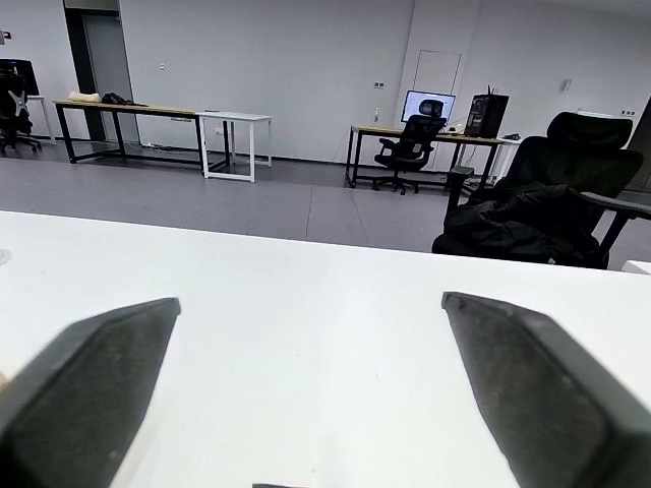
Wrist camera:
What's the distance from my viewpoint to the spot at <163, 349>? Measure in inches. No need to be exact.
About 4 inches from the camera.
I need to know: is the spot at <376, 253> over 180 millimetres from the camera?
yes
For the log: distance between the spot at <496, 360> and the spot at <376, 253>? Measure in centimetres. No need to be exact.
The distance is about 31 centimetres.
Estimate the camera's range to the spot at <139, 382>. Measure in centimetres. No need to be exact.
I'd estimate 8 centimetres.
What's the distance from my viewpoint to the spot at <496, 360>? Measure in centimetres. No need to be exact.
Its depth is about 7 centimetres.
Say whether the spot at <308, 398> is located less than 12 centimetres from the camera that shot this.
no
